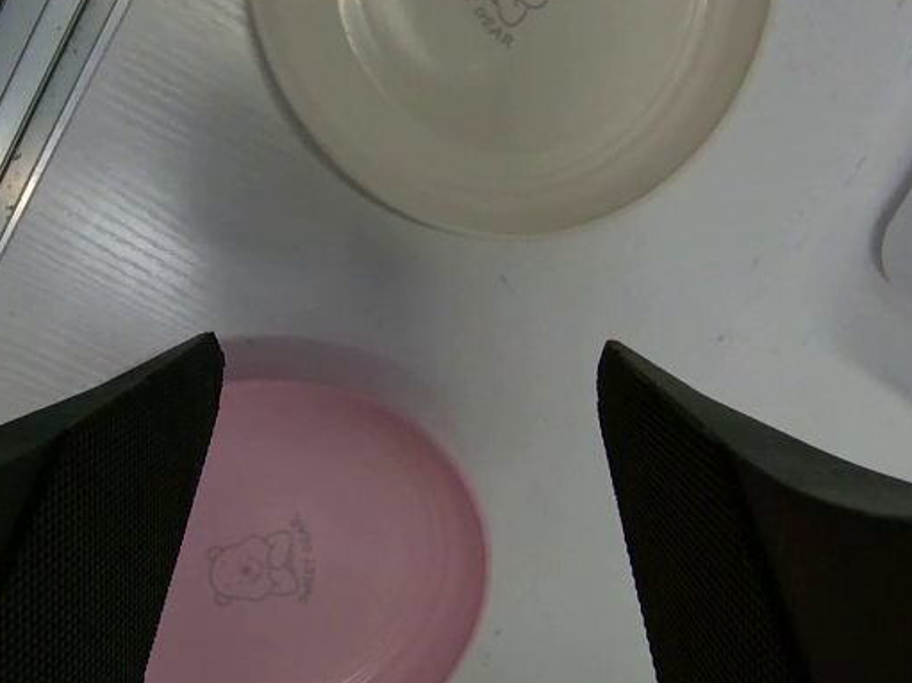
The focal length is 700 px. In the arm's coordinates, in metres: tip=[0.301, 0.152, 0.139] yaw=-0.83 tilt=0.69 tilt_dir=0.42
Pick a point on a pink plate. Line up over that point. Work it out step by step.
Pink plate: pixel (331, 571)
Going straight down, the gripper lands at: (336, 236)
Error right in the picture ≈ -0.006 m
Error up in the picture ≈ -0.150 m
Picture right, in the arm's axes = (cos(yaw), sin(yaw)) = (cos(-0.83), sin(-0.83)) = (0.675, -0.738)
Picture up, in the arm's axes = (-sin(yaw), cos(yaw)) = (0.738, 0.675)
Move = error right × picture right + error up × picture up = -0.006 × (0.675, -0.738) + (-0.150) × (0.738, 0.675) = (-0.115, -0.097) m
Target = tip + move = (0.301, 0.152) + (-0.115, -0.097) = (0.186, 0.055) m
Length of the move = √((-0.115)² + (-0.097)²) = 0.150 m
Lined up before moving (within 0.02 m)? 0.150 ≥ 0.02, so no
